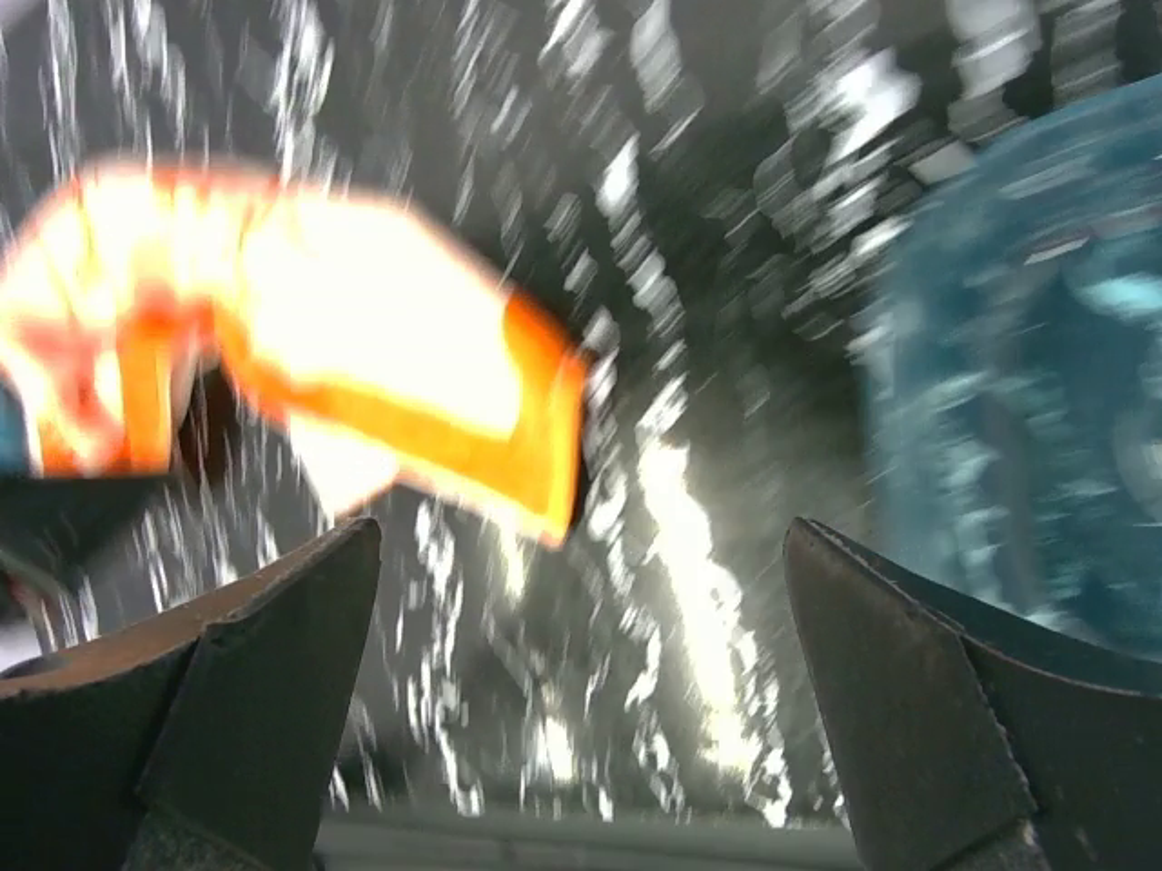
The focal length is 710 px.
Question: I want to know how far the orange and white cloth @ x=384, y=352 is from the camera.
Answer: roughly 17.3 in

